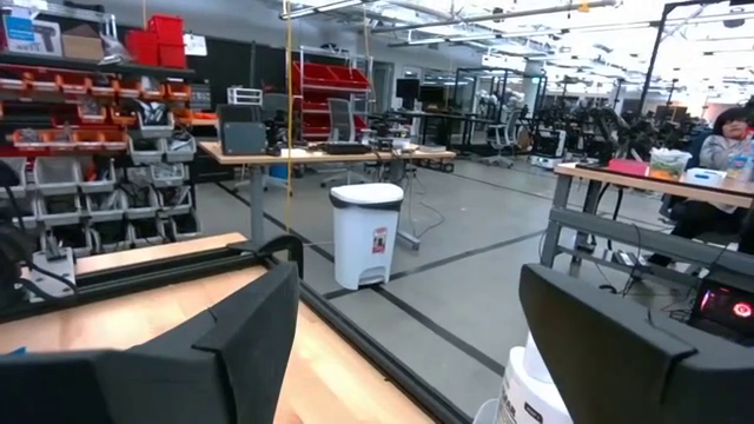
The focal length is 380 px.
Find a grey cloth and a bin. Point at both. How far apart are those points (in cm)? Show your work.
Grey cloth: pixel (723, 148), depth ≈ 210.5 cm
Bin: pixel (365, 201), depth ≈ 212.7 cm
Offset across the image ≈ 202.1 cm
Depth offset = 212.7 - 210.5 = 2.2 cm
Total distance = √(offset across the image² + depth offset²) = √(202.1² + 2.2²) = 202.1 cm
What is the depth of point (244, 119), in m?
2.23
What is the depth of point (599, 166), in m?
2.31
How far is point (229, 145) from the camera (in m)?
2.18
